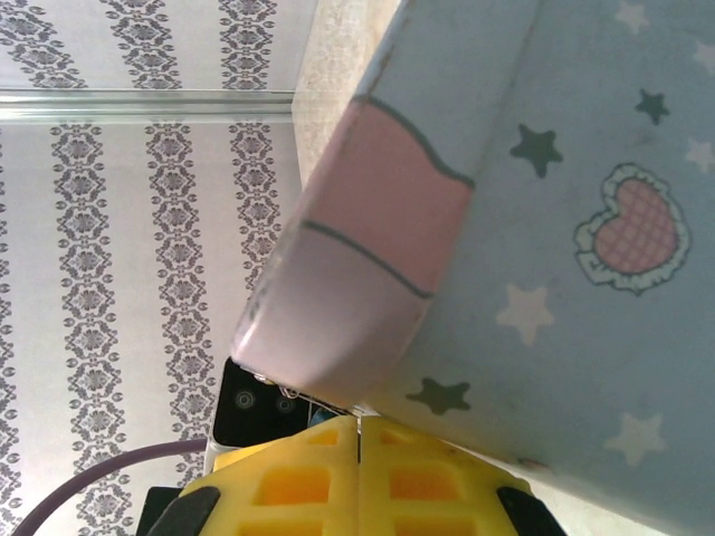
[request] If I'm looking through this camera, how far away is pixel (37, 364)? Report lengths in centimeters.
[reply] 62.8
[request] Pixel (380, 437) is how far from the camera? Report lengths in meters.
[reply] 0.080
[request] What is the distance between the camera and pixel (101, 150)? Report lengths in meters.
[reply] 0.695
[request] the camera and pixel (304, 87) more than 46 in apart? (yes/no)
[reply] no
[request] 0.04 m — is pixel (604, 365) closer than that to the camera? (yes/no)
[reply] no
